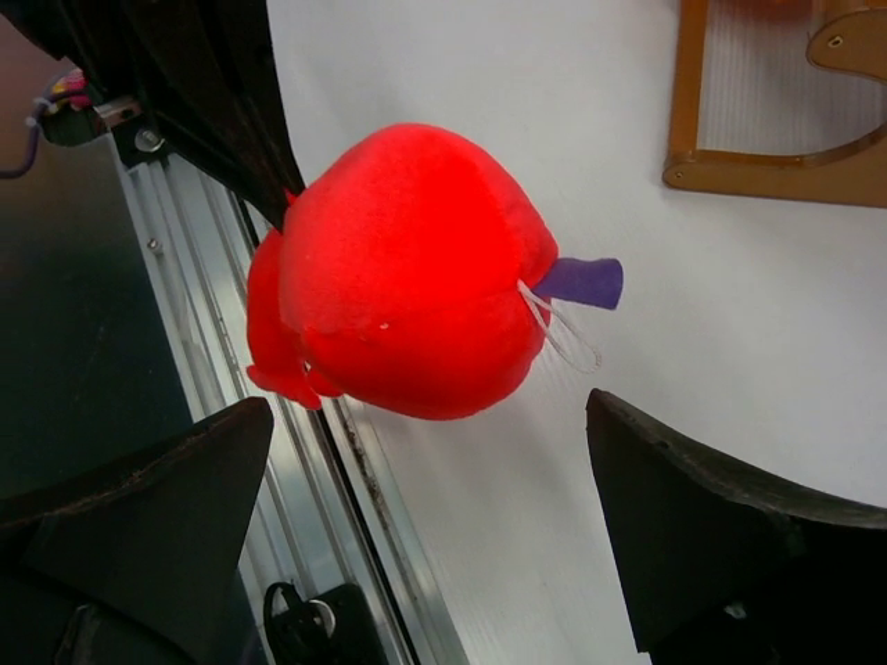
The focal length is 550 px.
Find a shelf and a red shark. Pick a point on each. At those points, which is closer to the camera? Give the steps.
Shelf: pixel (776, 173), depth: about 37.6 cm
Red shark: pixel (409, 291), depth: about 17.8 cm
Depths: 17.8 < 37.6
Closer to the camera: red shark
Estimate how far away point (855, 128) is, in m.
0.410
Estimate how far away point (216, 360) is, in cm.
44.3
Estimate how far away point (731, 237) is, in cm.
40.5
